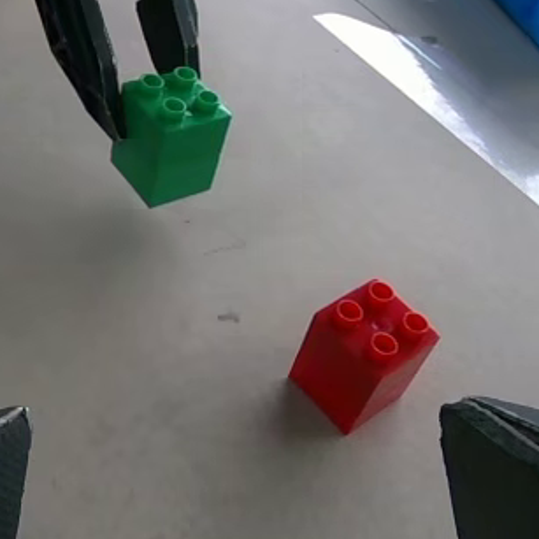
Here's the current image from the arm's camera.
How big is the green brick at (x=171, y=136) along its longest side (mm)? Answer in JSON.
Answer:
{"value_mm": 49}
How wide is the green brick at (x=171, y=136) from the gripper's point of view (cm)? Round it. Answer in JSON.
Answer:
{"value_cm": 3}
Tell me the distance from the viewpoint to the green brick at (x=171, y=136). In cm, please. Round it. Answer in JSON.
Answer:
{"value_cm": 23}
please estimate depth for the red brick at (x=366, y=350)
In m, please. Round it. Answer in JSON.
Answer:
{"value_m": 0.21}
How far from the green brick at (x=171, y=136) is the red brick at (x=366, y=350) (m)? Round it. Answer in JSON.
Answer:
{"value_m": 0.10}
